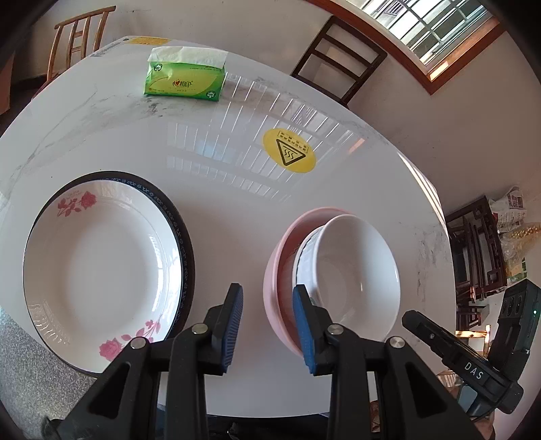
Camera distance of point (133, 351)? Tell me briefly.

About 57 millimeters from the camera.

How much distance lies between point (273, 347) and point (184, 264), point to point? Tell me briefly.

Looks like 130 millimeters.

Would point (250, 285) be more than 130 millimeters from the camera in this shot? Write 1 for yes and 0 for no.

1

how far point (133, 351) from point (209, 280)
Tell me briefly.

Somewhere around 146 millimeters.

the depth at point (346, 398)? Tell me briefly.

About 42 millimeters from the camera.

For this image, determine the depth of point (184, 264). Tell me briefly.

About 165 millimeters.

